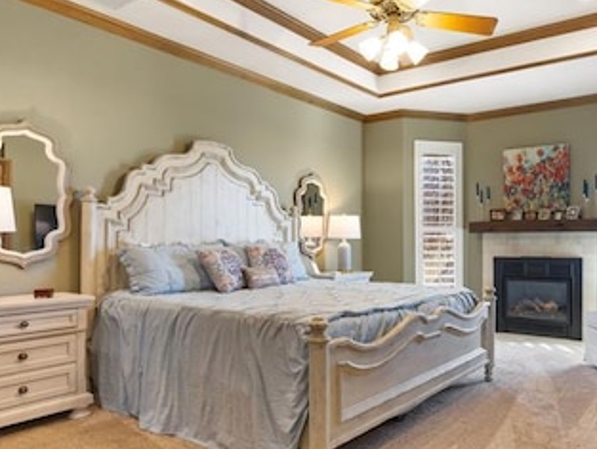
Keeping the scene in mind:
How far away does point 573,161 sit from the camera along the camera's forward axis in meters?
5.53

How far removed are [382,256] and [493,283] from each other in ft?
4.74

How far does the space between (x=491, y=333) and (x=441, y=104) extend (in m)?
3.12

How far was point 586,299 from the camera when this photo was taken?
17.2ft

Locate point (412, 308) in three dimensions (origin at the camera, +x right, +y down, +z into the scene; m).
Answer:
(0.75, 0.54, 3.20)

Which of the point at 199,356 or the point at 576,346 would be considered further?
the point at 576,346

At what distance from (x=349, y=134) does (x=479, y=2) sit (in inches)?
109

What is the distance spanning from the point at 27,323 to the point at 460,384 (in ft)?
9.57

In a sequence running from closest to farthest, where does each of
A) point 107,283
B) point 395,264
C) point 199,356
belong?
point 199,356 → point 107,283 → point 395,264

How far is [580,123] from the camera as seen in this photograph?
5.48 m

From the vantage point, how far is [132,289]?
3947mm

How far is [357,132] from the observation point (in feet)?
21.8

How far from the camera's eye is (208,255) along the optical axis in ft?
13.6

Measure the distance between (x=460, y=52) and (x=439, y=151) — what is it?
165 centimetres

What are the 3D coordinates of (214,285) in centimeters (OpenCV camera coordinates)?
(-59, 47, 411)

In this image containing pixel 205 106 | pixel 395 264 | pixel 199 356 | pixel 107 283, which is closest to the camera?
pixel 199 356

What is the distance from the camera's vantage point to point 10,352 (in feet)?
10.9

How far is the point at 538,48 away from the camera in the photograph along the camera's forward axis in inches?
175

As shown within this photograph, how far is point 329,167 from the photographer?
620 centimetres

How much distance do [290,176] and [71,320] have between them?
9.03 feet

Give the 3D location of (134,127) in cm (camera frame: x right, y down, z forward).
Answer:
(-123, -76, 446)

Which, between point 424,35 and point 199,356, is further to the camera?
point 424,35

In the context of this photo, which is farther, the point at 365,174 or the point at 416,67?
the point at 365,174
